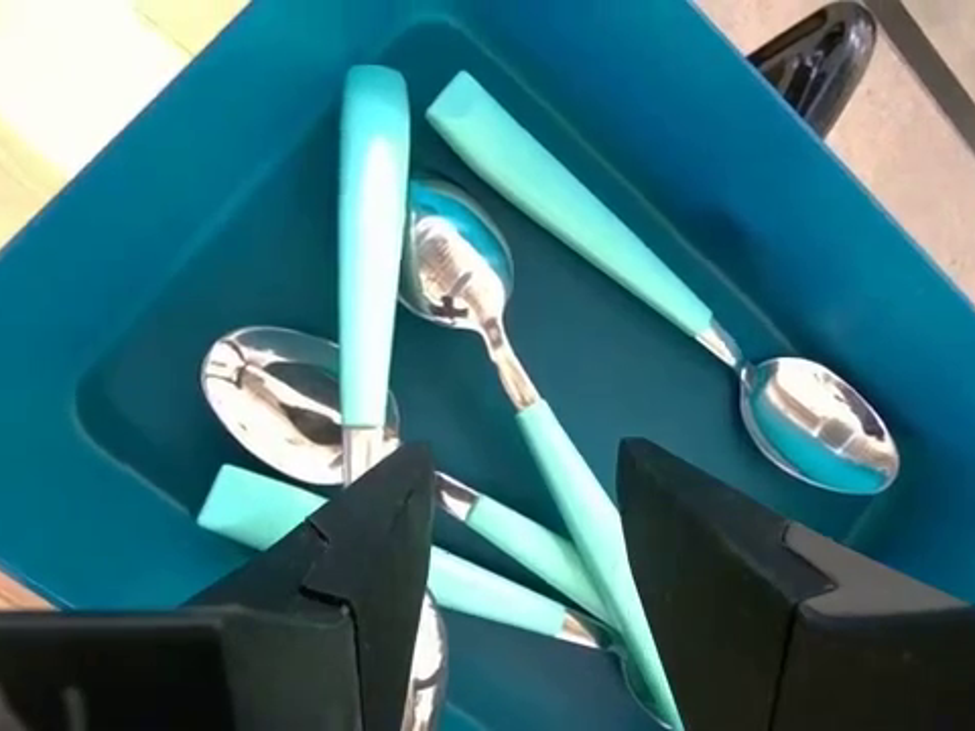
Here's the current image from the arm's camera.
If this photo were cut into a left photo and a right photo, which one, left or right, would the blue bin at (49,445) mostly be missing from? right
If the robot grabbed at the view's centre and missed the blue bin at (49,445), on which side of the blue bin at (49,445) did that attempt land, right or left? right
